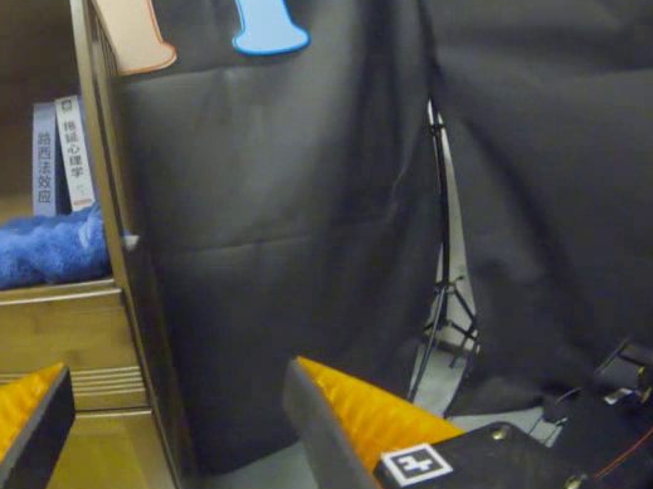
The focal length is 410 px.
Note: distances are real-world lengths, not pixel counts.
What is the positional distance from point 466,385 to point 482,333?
0.696 ft

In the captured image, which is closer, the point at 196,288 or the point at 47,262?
the point at 47,262

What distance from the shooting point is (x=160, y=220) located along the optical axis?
691 millimetres

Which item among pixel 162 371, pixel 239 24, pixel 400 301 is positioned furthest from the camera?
pixel 400 301

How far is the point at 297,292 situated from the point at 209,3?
2.286ft

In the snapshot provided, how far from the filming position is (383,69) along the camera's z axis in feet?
2.72

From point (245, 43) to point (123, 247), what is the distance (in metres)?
0.60

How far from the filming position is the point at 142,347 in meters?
0.34

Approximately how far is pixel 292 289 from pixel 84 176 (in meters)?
0.47

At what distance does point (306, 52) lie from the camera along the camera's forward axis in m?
0.76

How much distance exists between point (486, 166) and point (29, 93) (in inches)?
38.93

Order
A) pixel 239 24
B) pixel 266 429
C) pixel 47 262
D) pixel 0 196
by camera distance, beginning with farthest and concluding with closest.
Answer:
1. pixel 266 429
2. pixel 239 24
3. pixel 0 196
4. pixel 47 262

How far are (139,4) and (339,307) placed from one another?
824 millimetres

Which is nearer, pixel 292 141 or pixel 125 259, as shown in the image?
pixel 125 259

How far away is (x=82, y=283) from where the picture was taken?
1.045 ft

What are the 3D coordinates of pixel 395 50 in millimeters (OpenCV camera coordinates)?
(193, -487, 845)

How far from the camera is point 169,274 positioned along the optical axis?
70.3 centimetres

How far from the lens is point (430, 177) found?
952 millimetres

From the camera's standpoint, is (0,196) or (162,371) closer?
(162,371)

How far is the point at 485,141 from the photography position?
0.89 m

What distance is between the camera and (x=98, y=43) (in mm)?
365

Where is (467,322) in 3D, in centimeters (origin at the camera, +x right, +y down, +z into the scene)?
(44.3, 26.6, 118.6)

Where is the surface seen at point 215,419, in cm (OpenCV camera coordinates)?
(-20.5, 43.5, 79.2)
